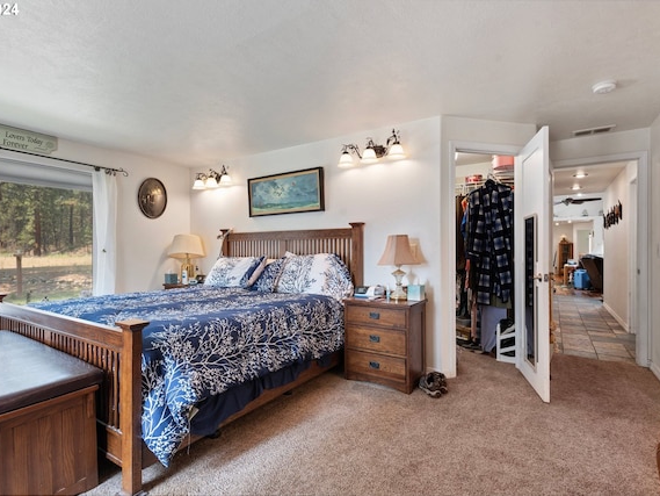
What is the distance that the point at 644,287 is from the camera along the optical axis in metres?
3.17

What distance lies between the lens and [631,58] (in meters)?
2.02

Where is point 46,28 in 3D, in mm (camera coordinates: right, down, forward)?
(-1425, -1105, 1776)

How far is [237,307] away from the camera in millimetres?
2445

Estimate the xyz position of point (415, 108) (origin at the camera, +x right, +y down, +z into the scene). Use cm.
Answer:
(70, -114, 282)

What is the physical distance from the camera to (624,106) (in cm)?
269

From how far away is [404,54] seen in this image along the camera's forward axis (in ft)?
6.56

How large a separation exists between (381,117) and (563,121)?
161 centimetres

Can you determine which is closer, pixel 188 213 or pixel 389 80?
pixel 389 80

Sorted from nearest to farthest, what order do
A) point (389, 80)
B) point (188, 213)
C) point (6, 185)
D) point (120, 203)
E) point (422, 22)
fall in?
point (422, 22), point (389, 80), point (6, 185), point (120, 203), point (188, 213)

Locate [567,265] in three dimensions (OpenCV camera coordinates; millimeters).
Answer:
(7661, 561, 10981)

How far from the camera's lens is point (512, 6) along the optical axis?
159cm

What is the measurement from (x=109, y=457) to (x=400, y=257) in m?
2.24

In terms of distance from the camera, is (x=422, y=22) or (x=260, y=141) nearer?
(x=422, y=22)

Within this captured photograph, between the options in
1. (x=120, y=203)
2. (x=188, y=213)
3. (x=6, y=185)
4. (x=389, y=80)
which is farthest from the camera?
(x=188, y=213)

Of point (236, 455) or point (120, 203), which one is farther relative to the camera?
point (120, 203)

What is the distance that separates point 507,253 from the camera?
3.38 m

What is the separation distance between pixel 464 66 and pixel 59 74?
8.40 feet

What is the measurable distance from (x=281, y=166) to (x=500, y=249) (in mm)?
2519

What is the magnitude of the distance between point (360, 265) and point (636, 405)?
7.54 ft

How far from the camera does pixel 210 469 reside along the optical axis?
1.75 metres

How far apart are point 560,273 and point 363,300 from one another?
1217 cm

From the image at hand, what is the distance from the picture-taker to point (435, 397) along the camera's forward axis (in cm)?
252
